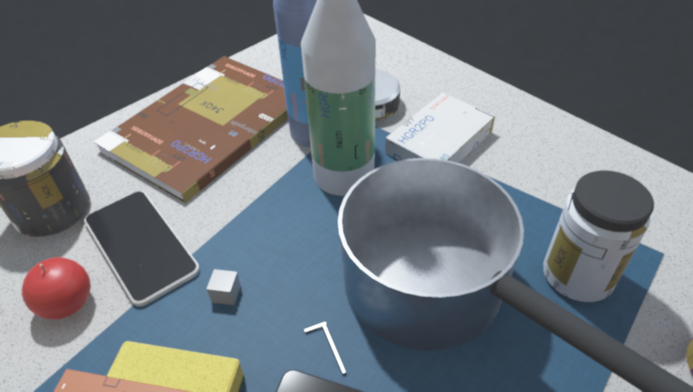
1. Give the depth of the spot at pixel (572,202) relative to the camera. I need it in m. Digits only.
0.51
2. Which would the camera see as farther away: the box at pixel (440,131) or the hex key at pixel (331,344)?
box
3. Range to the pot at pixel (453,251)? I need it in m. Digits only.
0.61
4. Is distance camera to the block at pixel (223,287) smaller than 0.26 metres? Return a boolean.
false
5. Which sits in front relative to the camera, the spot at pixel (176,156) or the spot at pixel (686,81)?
spot at pixel (176,156)
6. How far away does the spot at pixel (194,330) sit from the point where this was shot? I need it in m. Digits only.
0.55
